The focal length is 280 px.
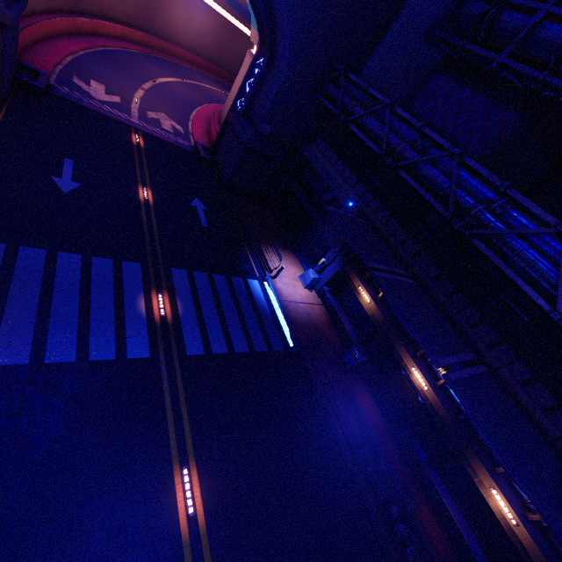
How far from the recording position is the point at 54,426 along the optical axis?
23.8ft

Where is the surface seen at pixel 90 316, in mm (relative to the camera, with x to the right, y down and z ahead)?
(-6512, 1218, 9625)

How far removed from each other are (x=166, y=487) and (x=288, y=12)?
878 inches

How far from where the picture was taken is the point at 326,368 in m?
14.4

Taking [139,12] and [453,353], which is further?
[139,12]

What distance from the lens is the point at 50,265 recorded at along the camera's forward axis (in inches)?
394

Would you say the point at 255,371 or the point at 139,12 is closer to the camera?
the point at 255,371

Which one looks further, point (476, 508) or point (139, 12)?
point (139, 12)

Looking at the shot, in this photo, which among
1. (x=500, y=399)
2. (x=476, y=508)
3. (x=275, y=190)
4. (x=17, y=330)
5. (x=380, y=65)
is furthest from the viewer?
(x=275, y=190)

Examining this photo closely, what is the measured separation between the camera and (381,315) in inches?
590

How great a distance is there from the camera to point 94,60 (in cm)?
2425

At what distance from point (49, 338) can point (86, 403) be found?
2.35 meters

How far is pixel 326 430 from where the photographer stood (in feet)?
39.4

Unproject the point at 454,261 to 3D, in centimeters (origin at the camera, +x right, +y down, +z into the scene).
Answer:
(789, -90, 1279)

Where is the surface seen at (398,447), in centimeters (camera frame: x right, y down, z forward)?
(564, 801, 1352)

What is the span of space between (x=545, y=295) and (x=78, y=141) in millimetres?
24238

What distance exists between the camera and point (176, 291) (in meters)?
12.5

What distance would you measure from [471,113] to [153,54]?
38774 mm

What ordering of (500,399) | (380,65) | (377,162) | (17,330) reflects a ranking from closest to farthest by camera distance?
(17,330) → (500,399) → (377,162) → (380,65)

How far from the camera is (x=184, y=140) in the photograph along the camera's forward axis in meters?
23.7

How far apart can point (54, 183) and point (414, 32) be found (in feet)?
71.7

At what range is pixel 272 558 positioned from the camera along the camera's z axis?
8.00m

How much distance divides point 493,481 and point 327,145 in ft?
65.7
